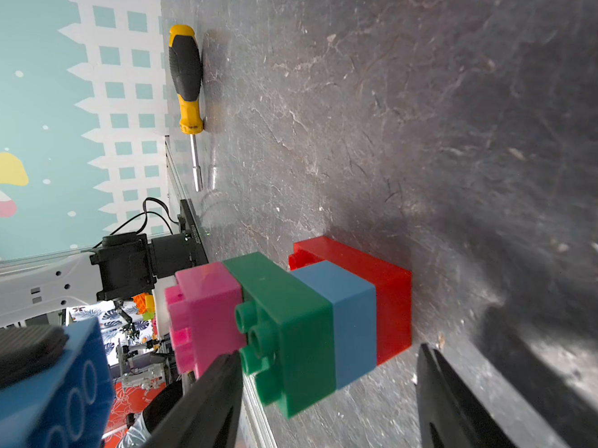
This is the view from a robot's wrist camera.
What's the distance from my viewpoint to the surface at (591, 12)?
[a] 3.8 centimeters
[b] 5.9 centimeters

b

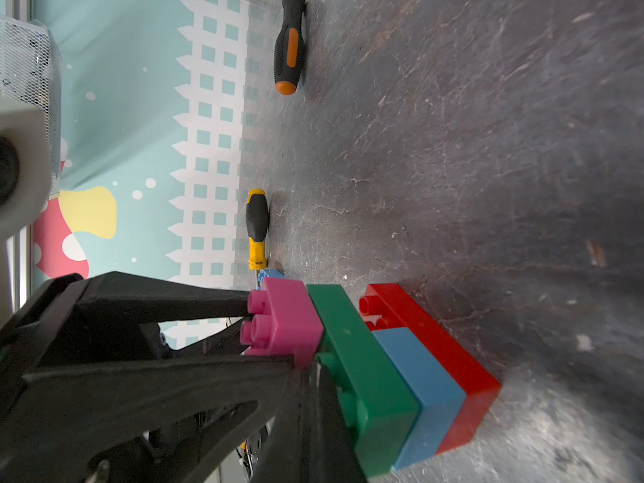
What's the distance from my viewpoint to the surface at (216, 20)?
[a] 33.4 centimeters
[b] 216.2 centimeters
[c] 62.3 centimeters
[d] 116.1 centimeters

c

